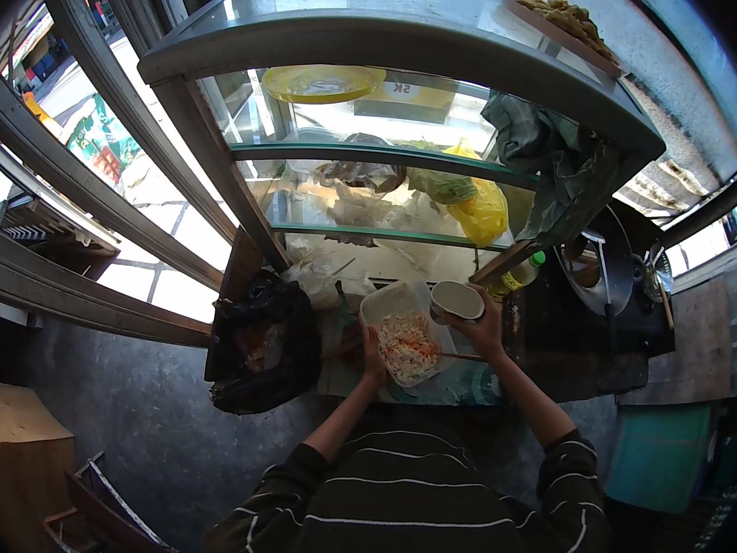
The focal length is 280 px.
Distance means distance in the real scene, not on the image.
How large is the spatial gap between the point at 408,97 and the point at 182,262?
0.520m

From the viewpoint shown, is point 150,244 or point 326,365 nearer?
point 150,244

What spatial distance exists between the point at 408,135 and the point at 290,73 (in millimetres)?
298

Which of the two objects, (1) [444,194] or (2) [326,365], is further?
(2) [326,365]

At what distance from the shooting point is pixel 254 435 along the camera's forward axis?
119.3 centimetres

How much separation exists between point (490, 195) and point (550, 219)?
248 millimetres

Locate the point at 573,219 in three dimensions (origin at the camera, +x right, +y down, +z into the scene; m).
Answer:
(0.213, -0.060, 0.233)

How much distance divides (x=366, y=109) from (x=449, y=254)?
1.312 ft

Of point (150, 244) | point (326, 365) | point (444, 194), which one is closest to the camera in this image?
point (150, 244)

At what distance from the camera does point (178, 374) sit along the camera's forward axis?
124.0 cm

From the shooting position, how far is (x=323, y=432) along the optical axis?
39.2 cm

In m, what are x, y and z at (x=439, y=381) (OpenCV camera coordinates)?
(0.172, 0.249, 0.632)

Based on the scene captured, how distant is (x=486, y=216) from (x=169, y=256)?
541mm

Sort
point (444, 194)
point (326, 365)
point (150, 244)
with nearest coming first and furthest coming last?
1. point (150, 244)
2. point (444, 194)
3. point (326, 365)

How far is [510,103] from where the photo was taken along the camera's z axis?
0.277 metres

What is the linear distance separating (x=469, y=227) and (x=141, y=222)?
50.4 centimetres

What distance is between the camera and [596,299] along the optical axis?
53.4cm

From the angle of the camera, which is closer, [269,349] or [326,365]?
[269,349]

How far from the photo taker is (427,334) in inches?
23.14

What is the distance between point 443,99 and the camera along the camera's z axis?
46.3 cm

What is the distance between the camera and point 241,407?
1.462 ft

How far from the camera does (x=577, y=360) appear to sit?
0.626 meters

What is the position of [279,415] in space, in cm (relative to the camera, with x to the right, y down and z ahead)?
(-43.6, 68.3, 122.8)
